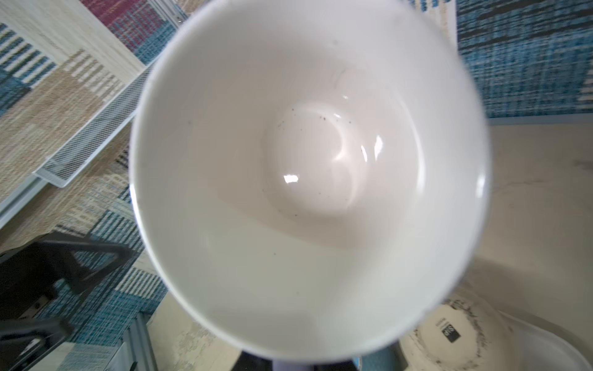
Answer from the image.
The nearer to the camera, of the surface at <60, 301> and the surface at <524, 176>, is the surface at <524, 176>.
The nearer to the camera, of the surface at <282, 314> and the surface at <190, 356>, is the surface at <282, 314>.
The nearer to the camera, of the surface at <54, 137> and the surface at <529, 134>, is the surface at <529, 134>.
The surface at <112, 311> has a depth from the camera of 62.4 cm.
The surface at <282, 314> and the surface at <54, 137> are 71.9 cm apart.
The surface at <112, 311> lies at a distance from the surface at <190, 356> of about 35.4 cm.
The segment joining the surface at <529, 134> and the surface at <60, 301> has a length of 106.8 cm.
